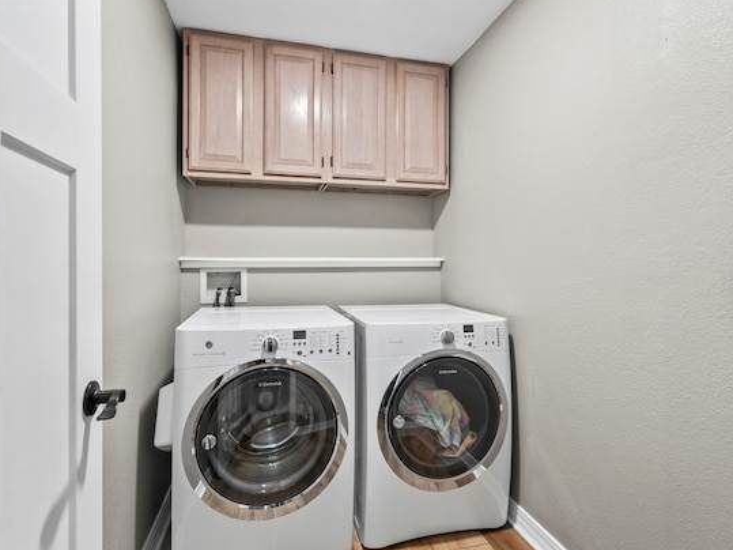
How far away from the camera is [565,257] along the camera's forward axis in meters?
1.53

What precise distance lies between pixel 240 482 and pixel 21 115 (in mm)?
1410

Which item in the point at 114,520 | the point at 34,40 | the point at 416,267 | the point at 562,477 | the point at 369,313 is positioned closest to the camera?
the point at 34,40

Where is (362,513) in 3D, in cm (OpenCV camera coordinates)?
(-2, 102, 172)

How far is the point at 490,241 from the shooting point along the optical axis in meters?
2.03

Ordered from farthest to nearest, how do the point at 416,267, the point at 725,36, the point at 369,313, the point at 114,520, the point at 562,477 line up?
the point at 416,267 → the point at 369,313 → the point at 562,477 → the point at 114,520 → the point at 725,36

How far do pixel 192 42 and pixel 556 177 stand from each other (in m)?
1.87

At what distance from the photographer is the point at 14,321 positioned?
0.56m

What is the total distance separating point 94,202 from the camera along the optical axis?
81 cm

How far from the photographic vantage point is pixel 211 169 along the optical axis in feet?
6.85

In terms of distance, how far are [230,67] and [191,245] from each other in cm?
99

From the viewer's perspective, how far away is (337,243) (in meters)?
2.56

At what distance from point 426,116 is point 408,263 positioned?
904mm

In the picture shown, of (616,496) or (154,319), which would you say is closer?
(616,496)

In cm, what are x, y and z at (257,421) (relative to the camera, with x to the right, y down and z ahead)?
(-42, 57, 158)

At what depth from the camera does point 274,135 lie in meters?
2.16

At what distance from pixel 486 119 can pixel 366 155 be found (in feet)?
2.19

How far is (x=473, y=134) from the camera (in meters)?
2.17

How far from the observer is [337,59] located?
87.4 inches

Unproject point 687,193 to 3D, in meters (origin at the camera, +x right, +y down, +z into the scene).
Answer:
(0.88, -0.22, 1.07)

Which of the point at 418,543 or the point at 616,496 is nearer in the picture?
the point at 616,496

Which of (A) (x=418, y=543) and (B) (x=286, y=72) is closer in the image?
(A) (x=418, y=543)

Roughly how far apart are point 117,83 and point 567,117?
1.57m
